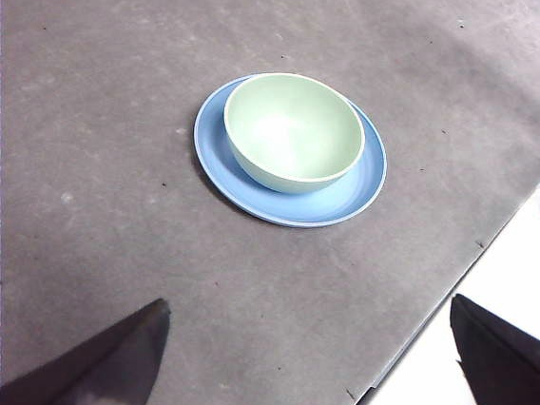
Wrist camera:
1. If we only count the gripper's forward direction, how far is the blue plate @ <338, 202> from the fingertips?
Approximately 30.2 centimeters
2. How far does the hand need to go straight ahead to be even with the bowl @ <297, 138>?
Approximately 36.7 centimeters
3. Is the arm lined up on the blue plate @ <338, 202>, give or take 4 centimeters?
No
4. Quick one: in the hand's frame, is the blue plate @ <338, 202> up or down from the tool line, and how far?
Down: 7.8 centimeters
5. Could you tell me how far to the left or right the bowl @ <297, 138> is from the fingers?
Left: 1.7 centimeters
